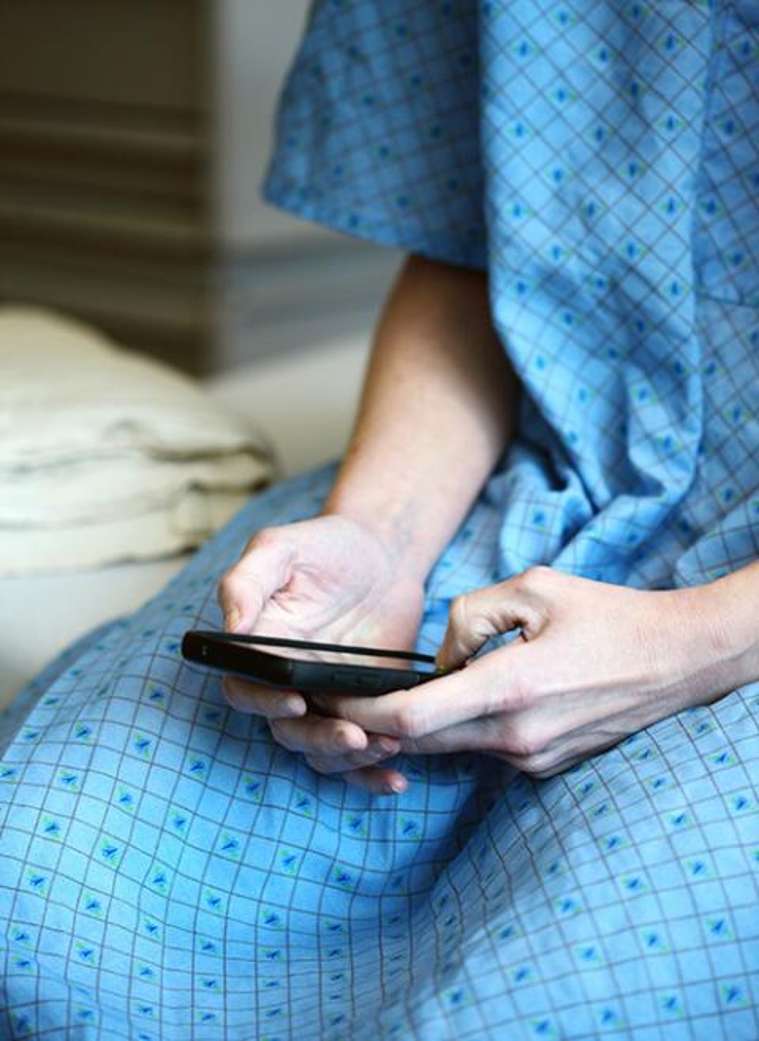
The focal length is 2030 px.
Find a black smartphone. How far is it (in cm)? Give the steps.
Position in the image: (305, 665)
Edges: (182, 649), (441, 674)
Apparent size = √((441 - 182)² + (674 - 649)²) = 260 px
Real size ≈ 11.5 cm
Depth = focal length × real size / apparent size = 2030 × 11.5 / 260 = 89.8 cm
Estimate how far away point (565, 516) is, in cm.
108.6
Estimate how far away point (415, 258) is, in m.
1.250
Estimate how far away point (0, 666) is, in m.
1.268
